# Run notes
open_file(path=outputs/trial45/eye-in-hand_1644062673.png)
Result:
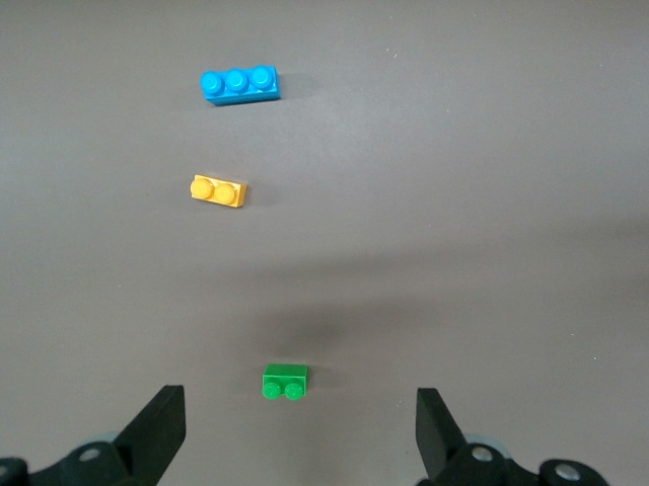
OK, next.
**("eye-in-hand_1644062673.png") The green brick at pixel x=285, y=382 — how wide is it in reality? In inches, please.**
Approx. 1.8 in.

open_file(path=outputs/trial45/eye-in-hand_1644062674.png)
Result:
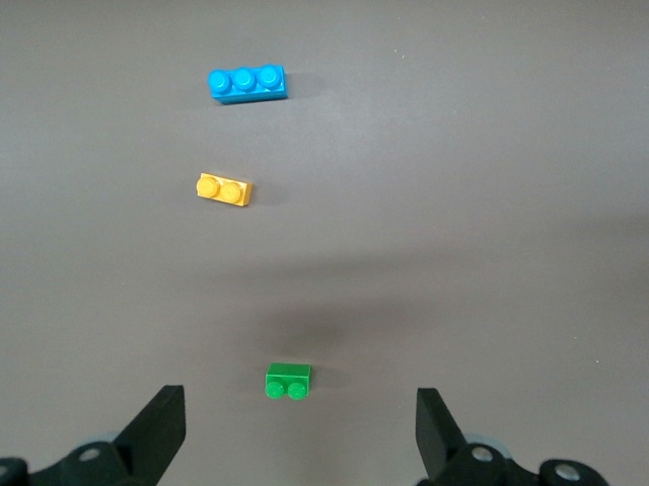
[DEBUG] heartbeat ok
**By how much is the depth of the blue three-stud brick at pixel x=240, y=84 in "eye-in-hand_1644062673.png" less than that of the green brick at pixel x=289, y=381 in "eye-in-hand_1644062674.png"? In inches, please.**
3.1 in.

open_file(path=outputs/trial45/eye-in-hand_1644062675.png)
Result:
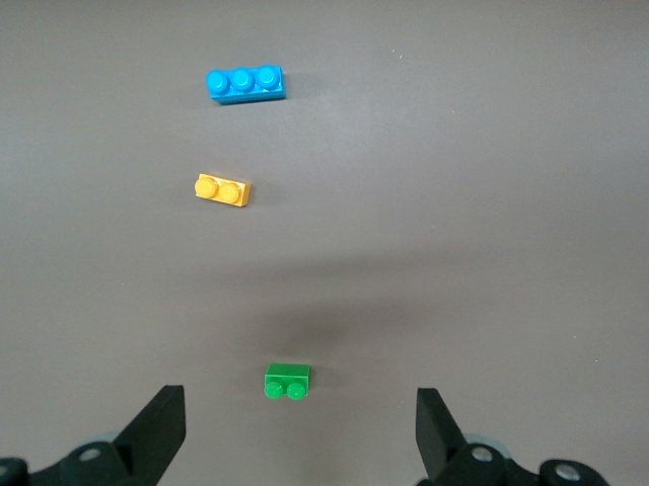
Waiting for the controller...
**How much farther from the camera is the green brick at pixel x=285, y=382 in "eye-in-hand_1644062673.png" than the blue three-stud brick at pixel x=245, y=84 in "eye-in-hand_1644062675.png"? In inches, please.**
3.1 in.

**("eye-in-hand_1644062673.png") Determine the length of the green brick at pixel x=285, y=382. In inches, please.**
Approx. 2.6 in.

